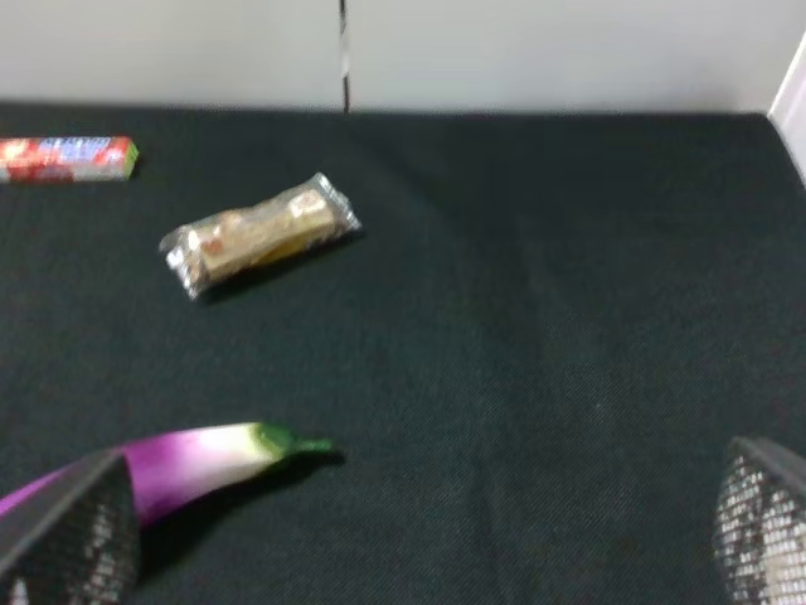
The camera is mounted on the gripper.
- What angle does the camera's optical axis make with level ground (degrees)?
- 48°.
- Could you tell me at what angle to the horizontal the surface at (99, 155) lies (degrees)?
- 1°.
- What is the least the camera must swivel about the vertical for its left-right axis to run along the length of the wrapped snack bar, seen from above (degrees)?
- 35°.
